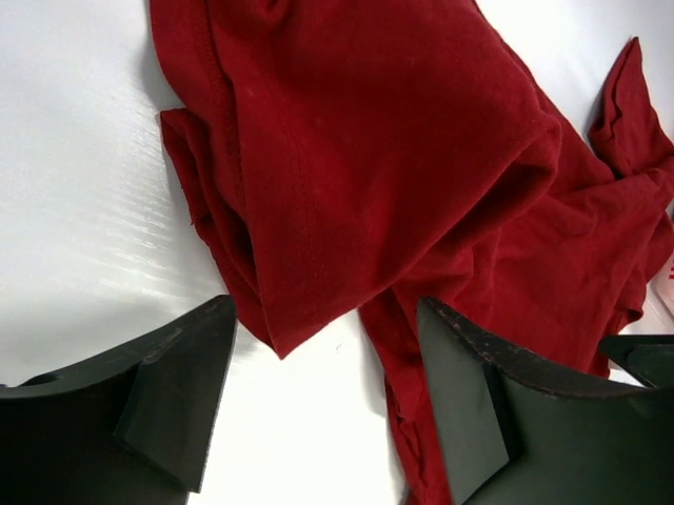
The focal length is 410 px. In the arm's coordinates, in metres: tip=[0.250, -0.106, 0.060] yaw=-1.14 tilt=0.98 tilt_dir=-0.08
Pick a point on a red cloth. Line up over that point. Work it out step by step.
Red cloth: pixel (373, 158)
Going straight down, the gripper lands at: (318, 301)
Offset right in the image ≈ 0.018 m
Offset up in the image ≈ 0.052 m
Image right, in the arm's axes = (cos(yaw), sin(yaw)) = (cos(-1.14), sin(-1.14)) = (0.418, -0.909)
Image up, in the arm's axes = (-sin(yaw), cos(yaw)) = (0.909, 0.418)
Move = offset right * image right + offset up * image up = 0.018 * (0.418, -0.909) + 0.052 * (0.909, 0.418) = (0.055, 0.005) m
Target = tip + move = (0.250, -0.106) + (0.055, 0.005) = (0.305, -0.101) m
Length of the move = sqrt(0.055^2 + 0.005^2) = 0.055 m
Lined up to begin with (within 0.02 m)? 0.055 >= 0.02, so no
